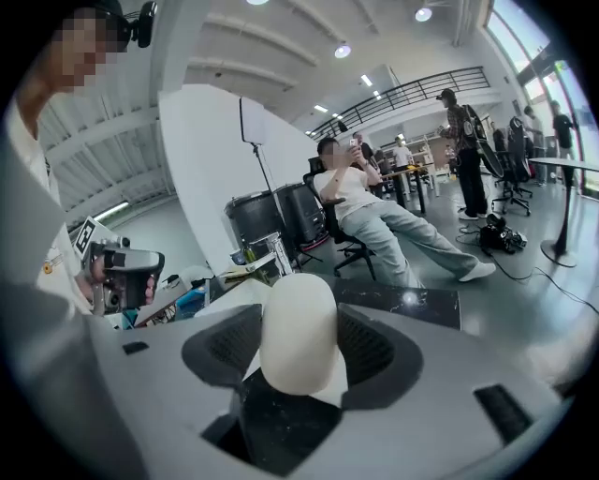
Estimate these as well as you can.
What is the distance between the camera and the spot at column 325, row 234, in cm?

Looks like 237.6 cm.

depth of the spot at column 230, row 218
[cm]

The camera is 145.5 cm from the spot at column 230, row 218.

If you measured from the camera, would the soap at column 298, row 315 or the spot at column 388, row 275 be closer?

The soap at column 298, row 315 is the nearer one.

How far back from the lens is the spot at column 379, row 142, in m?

Its depth is about 4.188 m.

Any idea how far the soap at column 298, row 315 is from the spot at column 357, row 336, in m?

Looks like 0.038 m.

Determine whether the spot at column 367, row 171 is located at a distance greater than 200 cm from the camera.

no

